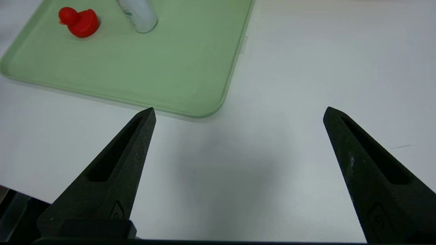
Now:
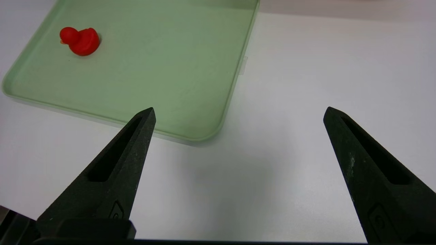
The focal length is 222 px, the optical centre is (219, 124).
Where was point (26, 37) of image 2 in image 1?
[23, 20]
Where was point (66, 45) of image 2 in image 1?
[65, 26]
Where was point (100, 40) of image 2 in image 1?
[99, 22]
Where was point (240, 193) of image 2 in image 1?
[241, 167]
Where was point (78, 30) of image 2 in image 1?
[77, 11]
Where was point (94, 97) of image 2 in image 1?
[93, 77]
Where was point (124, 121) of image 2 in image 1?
[124, 100]
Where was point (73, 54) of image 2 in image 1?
[72, 35]
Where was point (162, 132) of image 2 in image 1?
[162, 109]
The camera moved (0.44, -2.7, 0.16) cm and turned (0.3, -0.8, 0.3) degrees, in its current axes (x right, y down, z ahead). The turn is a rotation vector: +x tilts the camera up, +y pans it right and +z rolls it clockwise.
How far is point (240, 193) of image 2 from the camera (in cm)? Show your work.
In image 1: (241, 167)
Lens distortion: small
With the camera's turn undone = (241, 167) rotated by (-0.3, 0.8, -0.3) degrees = (244, 168)
Disparity in y = 168 − 193 = -25 px
Pixels from centre = 168 − 124 = 44 px
Depth = (focal length × move down − pixels from centre × move ahead) / disparity = (222 × (-2.7) − 44 × 0.16) / (-25) = (-599.4 − 7.04) / (-25) = -606.44 / (-25) = 24.3 cm
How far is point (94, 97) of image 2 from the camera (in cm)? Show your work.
In image 1: (93, 77)
Lens distortion: small
With the camera's turn undone = (93, 77) rotated by (-0.3, 0.8, -0.3) degrees = (97, 79)
Disparity in y = 79 − 97 = -18 px
Pixels from centre = 79 − 124 = -45 px
Depth = (focal length × move down − pixels from centre × move ahead) / disparity = (222 × (-2.7) − (-45) × 0.16) / (-18) = (-599.4 − (-7.2)) / (-18) = -592.2 / (-18) = 32.9 cm
